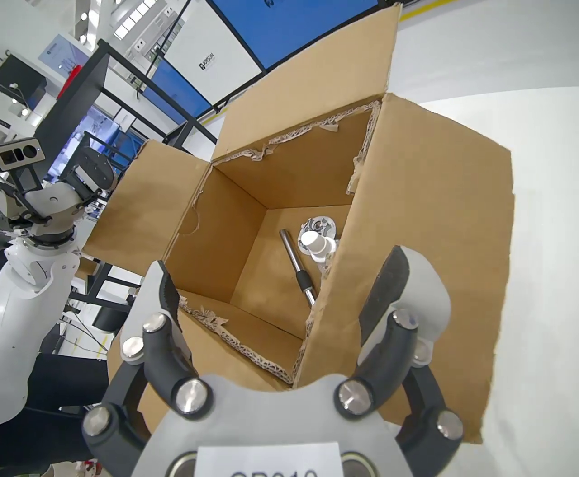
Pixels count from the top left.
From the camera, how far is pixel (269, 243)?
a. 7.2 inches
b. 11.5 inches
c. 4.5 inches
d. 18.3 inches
d

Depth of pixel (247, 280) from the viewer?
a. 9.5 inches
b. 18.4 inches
b

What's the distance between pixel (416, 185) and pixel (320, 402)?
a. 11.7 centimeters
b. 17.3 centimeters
b

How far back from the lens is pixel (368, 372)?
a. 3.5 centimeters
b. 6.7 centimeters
b

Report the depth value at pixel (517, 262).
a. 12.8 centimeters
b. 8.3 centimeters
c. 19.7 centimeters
c

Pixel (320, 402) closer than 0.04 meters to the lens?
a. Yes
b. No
b

